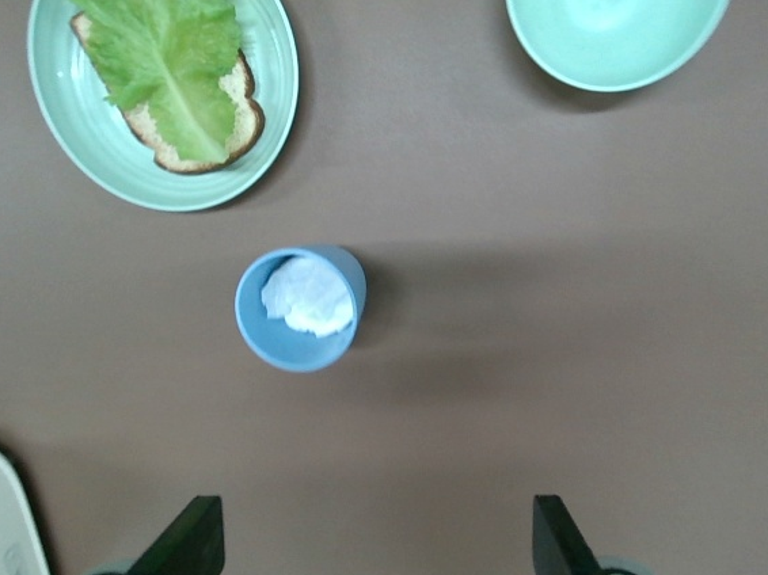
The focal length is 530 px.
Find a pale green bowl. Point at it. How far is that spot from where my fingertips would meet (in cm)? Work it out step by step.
Where the fingertips would meet: at (379, 507), depth ~ 16.4 cm
Pale green bowl: at (608, 34), depth ~ 36.0 cm
Forward = object depth - fingertip depth = 36.0 - 16.4 = 19.6 cm
Right of the fingertips ~ 14.5 cm
Down from the fingertips ~ -25.1 cm
Distance = sqrt(forward**2 + right**2 + down**2) = sqrt(19.6**2 + 14.5**2 + (-25.1)**2) = 35.0 cm
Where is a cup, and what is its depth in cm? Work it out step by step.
Pixel: (286, 349)
Edge pixels: (235, 308), (362, 308)
Size in pixels = 362 - 235 = 127 px
True size ~ 8.3 cm
Distance from the camera = focal length * true size / size in pixels = 530 * 8.3 / 127 = 34.6 cm
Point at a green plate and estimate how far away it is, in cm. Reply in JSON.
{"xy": [90, 129], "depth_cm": 39.9}
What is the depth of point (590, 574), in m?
0.111
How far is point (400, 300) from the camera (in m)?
0.429
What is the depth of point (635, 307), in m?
0.418
